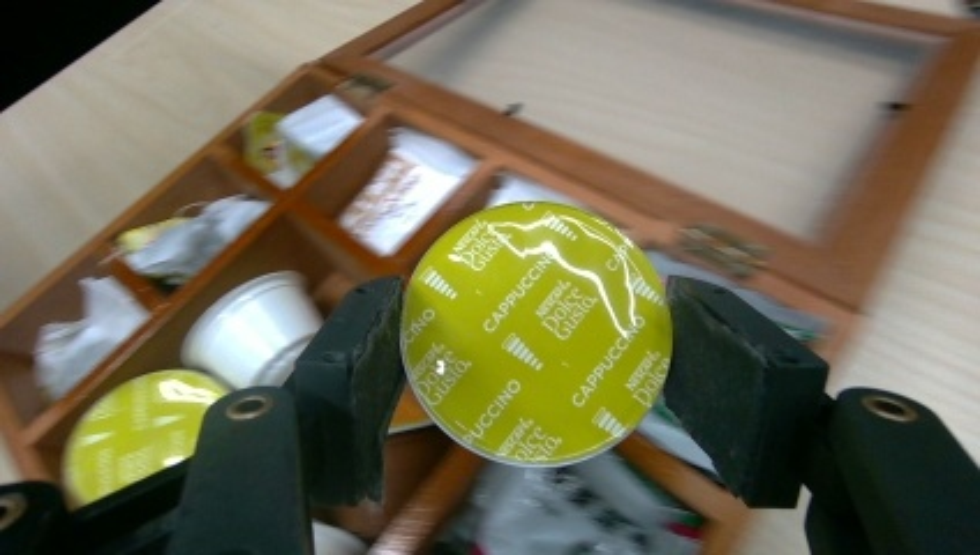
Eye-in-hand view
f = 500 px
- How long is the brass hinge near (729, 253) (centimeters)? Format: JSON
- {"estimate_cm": 2.6}
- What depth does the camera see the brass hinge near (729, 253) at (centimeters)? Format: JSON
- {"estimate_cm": 15.5}
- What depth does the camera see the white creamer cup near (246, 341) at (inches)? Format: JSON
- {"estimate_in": 7.2}
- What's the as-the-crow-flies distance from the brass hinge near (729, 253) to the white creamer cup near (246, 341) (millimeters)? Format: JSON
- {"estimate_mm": 168}
